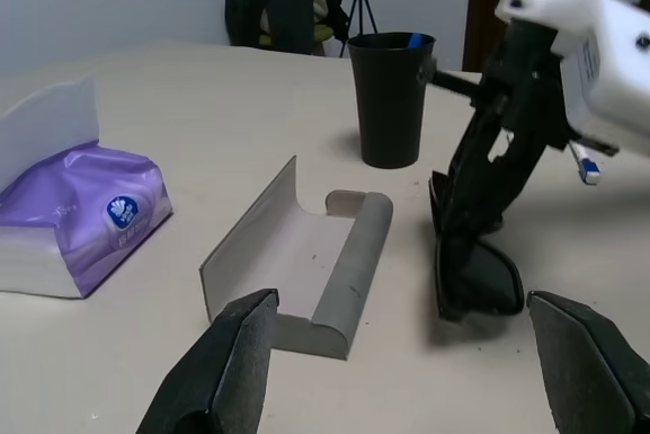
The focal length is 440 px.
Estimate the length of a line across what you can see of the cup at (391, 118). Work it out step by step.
Actual span ~ 13.3 cm
Edge pixels: (391, 33), (391, 168)
Span in pixels = 168 - 33 = 135 px
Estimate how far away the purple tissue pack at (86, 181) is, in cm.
30.8
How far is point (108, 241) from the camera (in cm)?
30.3
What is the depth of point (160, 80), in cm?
77.5
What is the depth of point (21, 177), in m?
0.286
